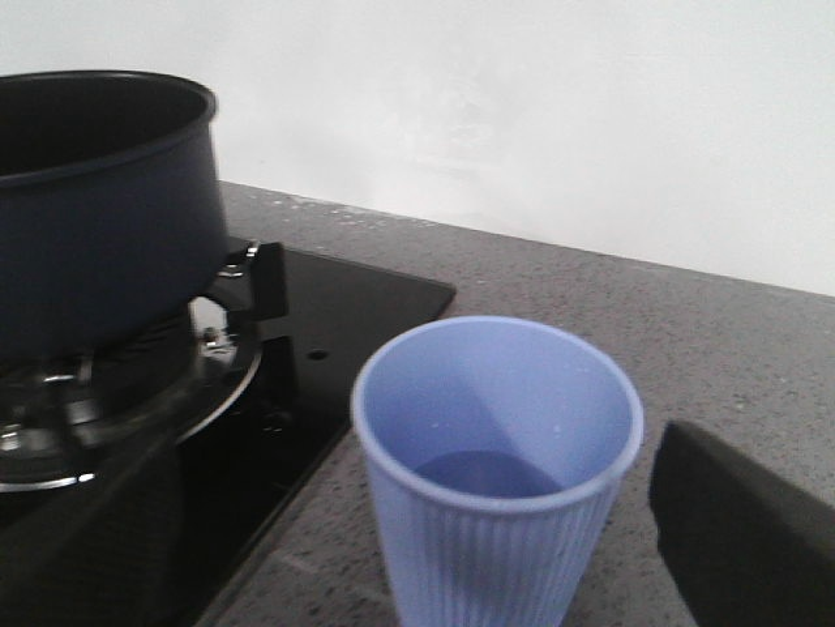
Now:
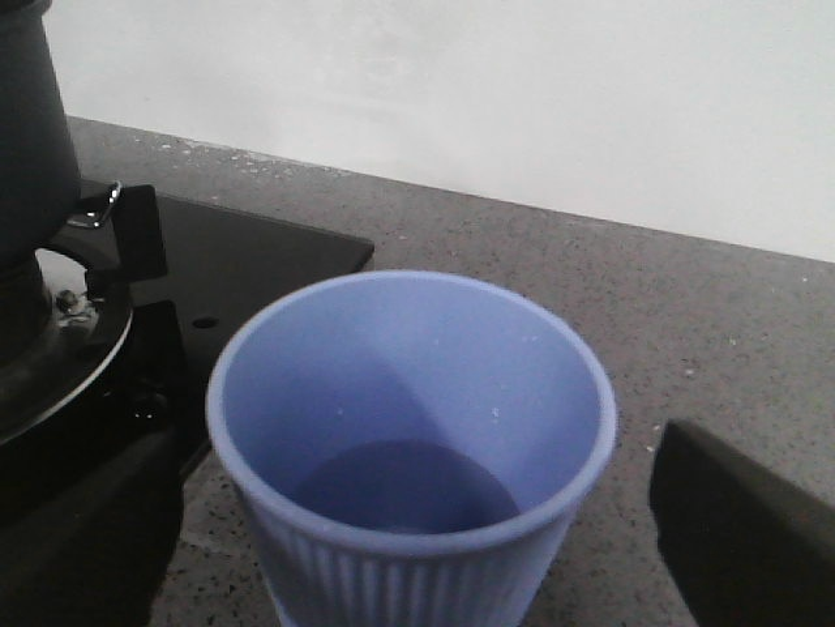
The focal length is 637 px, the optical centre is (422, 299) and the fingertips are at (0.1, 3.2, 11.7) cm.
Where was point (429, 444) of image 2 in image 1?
[505, 454]
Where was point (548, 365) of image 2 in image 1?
[596, 391]
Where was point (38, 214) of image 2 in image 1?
[200, 269]
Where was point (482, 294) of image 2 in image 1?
[546, 335]
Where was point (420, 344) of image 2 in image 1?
[498, 374]
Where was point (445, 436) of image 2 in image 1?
[517, 448]
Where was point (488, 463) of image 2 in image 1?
[550, 469]
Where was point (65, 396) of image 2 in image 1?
[213, 412]
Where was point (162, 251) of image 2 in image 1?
[285, 295]
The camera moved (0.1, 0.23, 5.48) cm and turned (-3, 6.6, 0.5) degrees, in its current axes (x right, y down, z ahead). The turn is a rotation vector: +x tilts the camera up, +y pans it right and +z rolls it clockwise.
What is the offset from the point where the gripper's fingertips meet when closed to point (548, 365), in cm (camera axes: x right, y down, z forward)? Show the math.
Same point in image 1: (596, 391)
Lens distortion: small
Without the rotation = (596, 391) rotated by (3, -6.6, -0.5) degrees = (519, 354)
Parallax in x = 519 − 548 = -29 px
Pixels from centre = 519 − 422 = 97 px
Depth = (focal length × move right − pixels from centre × move ahead) / parallax = (637 × 0.1 − 97 × 5.48) / (-29) = (63.7 − 531.56) / (-29) = -467.86 / (-29) = 16.1 cm
Right of the camera = (x − centre x) × depth / focal length = (548 − 422) × 16.1 / 637 = 3.2 cm
Down from the camera = (y − centre y) × depth / focal length = (365 − 299) × 16.1 / 637 = 1.7 cm
Offset = (right, down, depth) − fingertips = (3.2, 1.7, 16.1) − (0.1, 3.2, 11.7) = (3.1, -1.5, 4.4) cm
Between the fingers? no
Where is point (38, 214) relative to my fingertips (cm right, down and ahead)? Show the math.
Same point in image 1: (200, 269)
Lens distortion: small
Without the rotation = (200, 269) rotated by (3, -6.6, -0.5) degrees = (112, 235)
Parallax in x = 112 − 38 = 74 px
Pixels from centre = 112 − 422 = -310 px
Depth = (focal length × move right − pixels from centre × move ahead) / parallax = (637 × 0.1 − (-310) × 5.48) / 74 = (63.7 − (-1698.8)) / 74 = 1762.5 / 74 = 23.8 cm
Right of the camera ≈ -14.2 cm
Down from the camera ≈ -3.1 cm
Offset = (right, down, depth) − fingertips = (-14.2, -3.1, 23.8) − (0.1, 3.2, 11.7) = (-14.3, -6.3, 12.1) cm
Between the fingers? no
